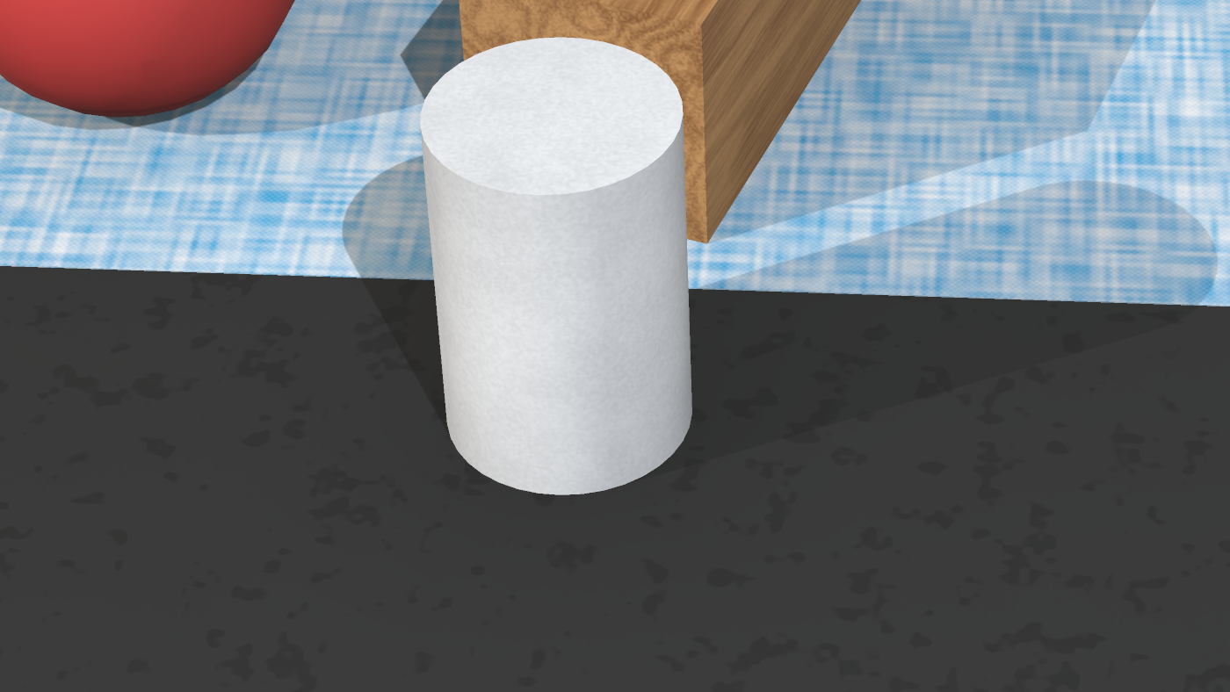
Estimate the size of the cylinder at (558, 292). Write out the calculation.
True size ≈ 6.9 cm
Edges: (547, 37), (568, 494)
Size in the image = √((568 - 547)² + (494 - 37)²) = 457 px
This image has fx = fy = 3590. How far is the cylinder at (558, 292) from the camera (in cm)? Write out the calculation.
Distance from the camera = focal length · true size / size in the image = 3590 · 6.9 / 457 = 54.2 cm
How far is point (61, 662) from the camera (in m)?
0.523
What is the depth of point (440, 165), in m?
0.516
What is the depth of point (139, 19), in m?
0.589
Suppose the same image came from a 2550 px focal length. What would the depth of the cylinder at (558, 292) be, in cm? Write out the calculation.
Distance from the camera = focal length · true size / size in the image = 2550 · 6.9 / 457 = 38.5 cm
